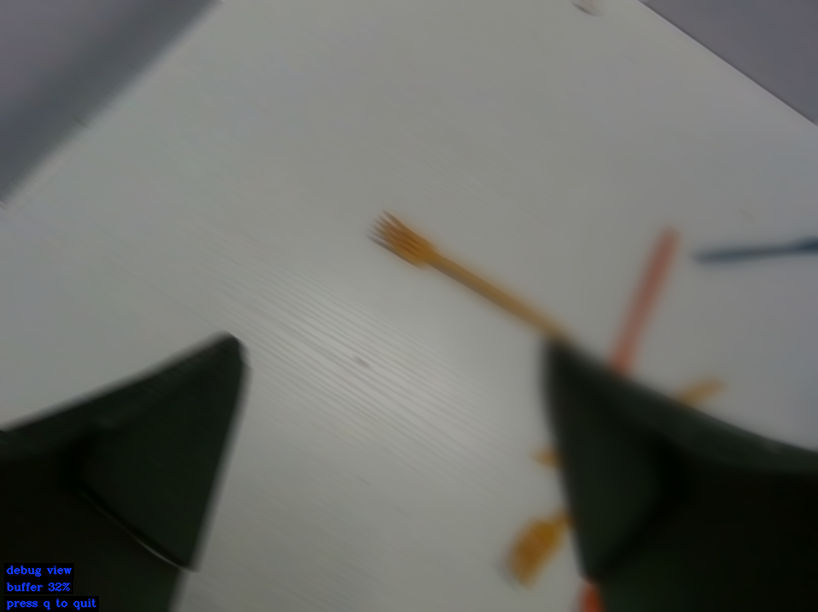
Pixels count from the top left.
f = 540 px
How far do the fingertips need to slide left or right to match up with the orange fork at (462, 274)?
Right: 4.4 centimetres
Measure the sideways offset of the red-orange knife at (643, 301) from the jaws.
Right: 20.2 centimetres
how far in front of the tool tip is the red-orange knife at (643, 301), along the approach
~20.0 centimetres
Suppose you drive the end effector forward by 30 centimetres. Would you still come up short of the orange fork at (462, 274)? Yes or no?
No
